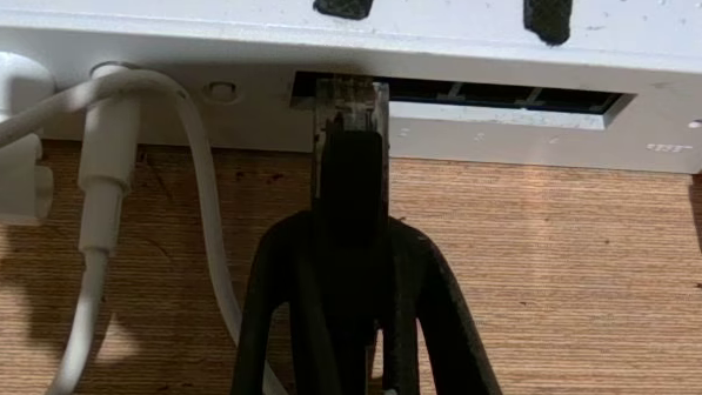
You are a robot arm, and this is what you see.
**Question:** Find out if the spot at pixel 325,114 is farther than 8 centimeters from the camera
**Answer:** Yes

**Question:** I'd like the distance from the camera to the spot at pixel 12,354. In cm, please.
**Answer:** 11.9

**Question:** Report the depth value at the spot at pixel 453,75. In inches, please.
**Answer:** 4.7

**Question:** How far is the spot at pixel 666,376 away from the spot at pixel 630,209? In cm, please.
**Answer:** 3.2

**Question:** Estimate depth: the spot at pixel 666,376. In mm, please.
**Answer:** 136

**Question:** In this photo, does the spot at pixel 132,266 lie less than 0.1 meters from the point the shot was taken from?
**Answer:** No

